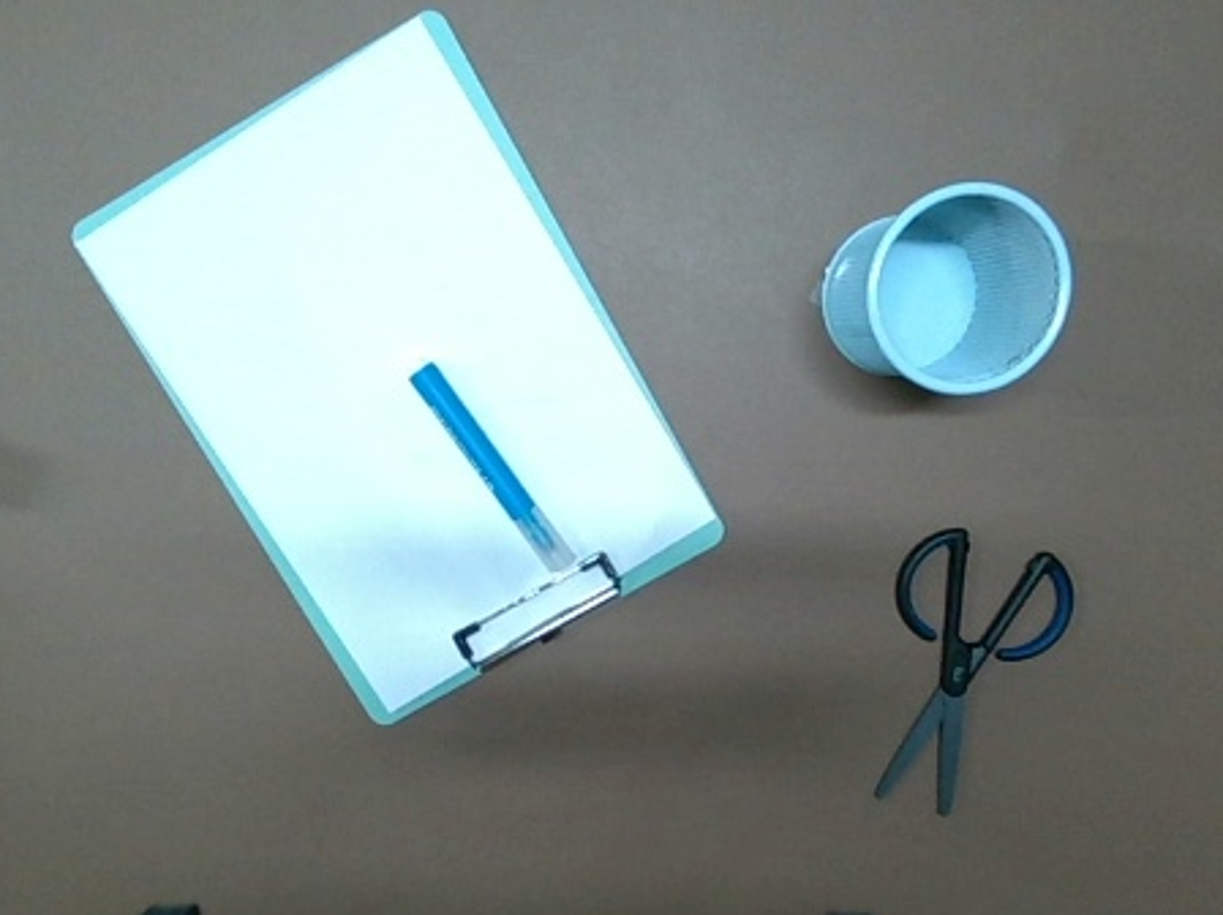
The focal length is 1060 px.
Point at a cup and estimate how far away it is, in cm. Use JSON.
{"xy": [946, 295], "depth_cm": 54.4}
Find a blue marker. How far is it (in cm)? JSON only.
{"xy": [480, 450], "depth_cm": 55.1}
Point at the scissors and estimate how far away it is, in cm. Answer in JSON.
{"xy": [941, 717], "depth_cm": 59.0}
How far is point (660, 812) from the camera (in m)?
0.60
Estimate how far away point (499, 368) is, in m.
0.56
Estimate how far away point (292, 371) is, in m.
0.56
